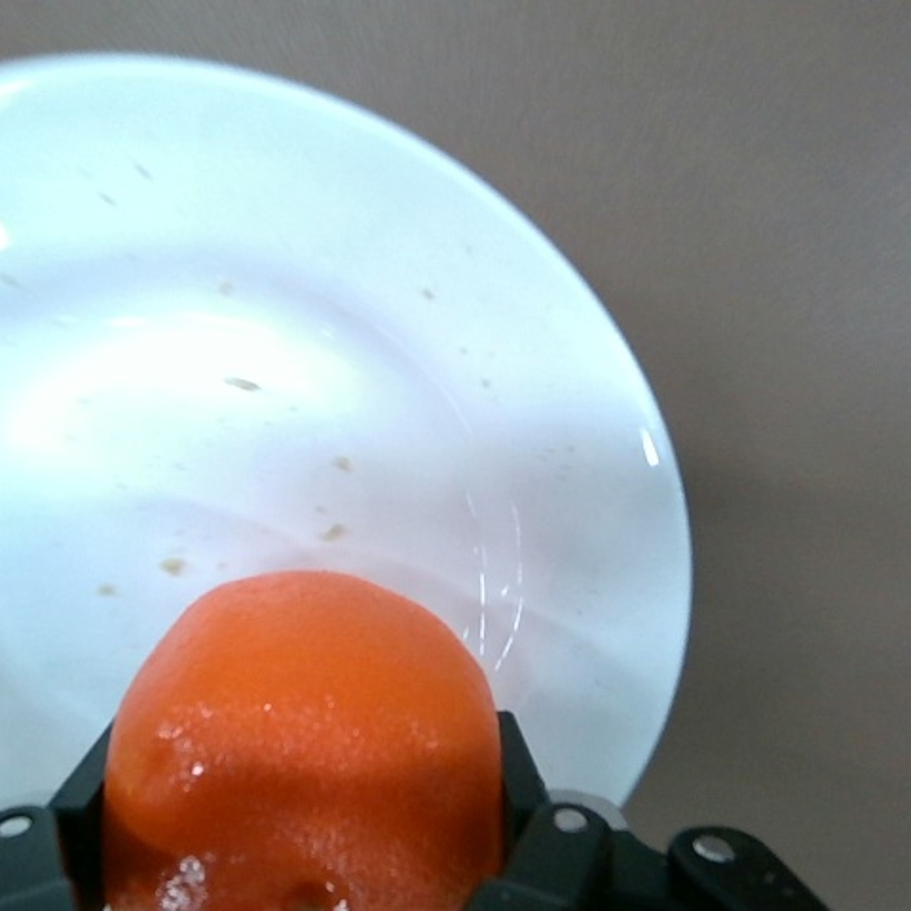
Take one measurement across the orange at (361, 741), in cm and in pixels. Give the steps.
Actual span ≈ 6.2 cm
Opposite edges: (111, 741), (498, 741)
Span in the image = 498 − 111 = 387 px
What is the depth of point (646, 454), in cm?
16.0
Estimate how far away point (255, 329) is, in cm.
17.0
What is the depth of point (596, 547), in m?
0.174
